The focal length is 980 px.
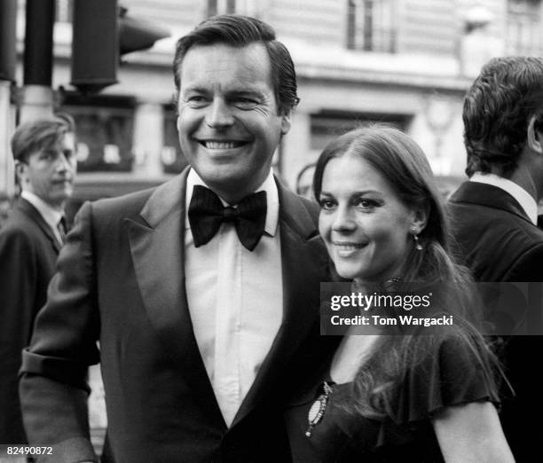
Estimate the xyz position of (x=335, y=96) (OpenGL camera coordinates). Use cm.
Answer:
(121, 255, -1845)

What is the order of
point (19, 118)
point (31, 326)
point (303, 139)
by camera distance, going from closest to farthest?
point (31, 326) < point (19, 118) < point (303, 139)

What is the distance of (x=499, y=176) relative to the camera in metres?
2.94

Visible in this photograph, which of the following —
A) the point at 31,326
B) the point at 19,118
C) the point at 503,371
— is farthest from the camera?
the point at 19,118

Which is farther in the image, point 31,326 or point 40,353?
point 31,326

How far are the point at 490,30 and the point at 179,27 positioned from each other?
653 centimetres

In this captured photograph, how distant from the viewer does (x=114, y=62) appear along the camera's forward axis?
479cm

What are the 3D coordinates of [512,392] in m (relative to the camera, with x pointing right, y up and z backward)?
(0.63, -0.42, -2.55)

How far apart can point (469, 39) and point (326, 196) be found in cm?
1791

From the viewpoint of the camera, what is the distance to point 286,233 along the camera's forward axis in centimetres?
290

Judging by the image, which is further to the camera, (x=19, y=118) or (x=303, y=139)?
(x=303, y=139)

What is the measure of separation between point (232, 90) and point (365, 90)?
16.3 meters

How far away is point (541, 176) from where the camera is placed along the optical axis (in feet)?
9.68

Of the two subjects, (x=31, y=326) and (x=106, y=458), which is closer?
(x=106, y=458)

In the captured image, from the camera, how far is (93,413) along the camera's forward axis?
5.66 meters

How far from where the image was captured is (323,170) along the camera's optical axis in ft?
8.79

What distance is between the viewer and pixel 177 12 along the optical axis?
17.5m

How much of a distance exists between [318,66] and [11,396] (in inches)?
564

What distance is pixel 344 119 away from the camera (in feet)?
62.3

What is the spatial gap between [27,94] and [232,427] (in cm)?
301

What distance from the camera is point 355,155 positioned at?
256 centimetres

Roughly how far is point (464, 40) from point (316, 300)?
58.6ft

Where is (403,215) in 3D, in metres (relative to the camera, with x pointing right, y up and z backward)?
(0.34, 0.04, -2.54)
